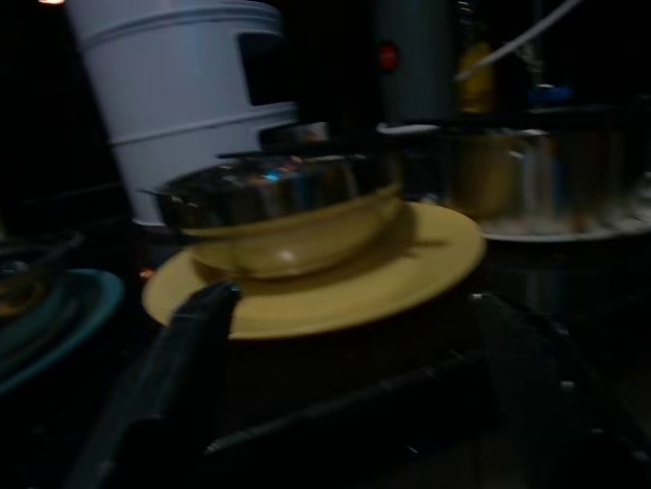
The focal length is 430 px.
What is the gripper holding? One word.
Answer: Nothing
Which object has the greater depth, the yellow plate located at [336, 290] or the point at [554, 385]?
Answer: The yellow plate located at [336, 290].
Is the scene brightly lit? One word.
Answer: No
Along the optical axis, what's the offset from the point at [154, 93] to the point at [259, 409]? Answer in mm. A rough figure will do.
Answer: Approximately -269 mm.
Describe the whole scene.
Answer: A shiny metal bowl sits on a yellow plate on a dark surface, with black gripper fingers in the foreground. Part of a teal dish is visible at the left, and a large pale cylindrical object stands behind. Another shiny metal container sits on a pale plate at the right, and the image is dim and blurry.
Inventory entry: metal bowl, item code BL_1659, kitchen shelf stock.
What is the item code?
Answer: The item code is BL_1659.
